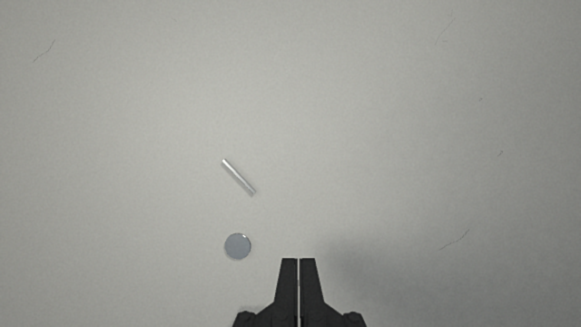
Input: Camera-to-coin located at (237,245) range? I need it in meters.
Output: It's roughly 0.190 m from the lens.
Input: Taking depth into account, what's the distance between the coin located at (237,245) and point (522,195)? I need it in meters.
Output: The distance is about 0.211 m.
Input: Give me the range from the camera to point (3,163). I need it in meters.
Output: I'd estimate 0.200 m.
